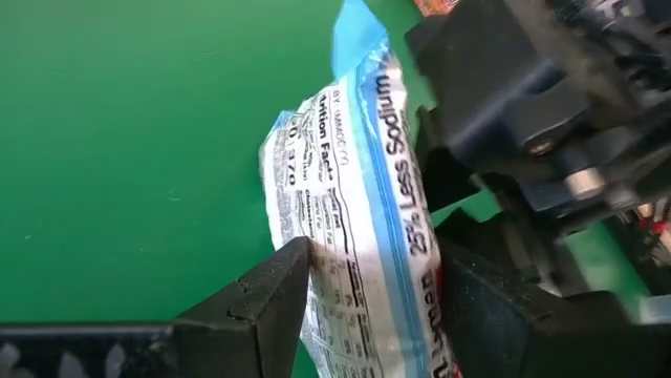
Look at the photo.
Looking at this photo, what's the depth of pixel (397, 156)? About 3.6 inches from the camera.
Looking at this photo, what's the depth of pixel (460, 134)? About 3.5 inches from the camera.
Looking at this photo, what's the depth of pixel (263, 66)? About 7.5 inches from the camera.
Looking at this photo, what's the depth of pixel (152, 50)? About 6.3 inches from the camera.
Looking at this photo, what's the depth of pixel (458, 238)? About 5.3 inches from the camera.
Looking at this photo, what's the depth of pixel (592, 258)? About 12.8 inches from the camera.
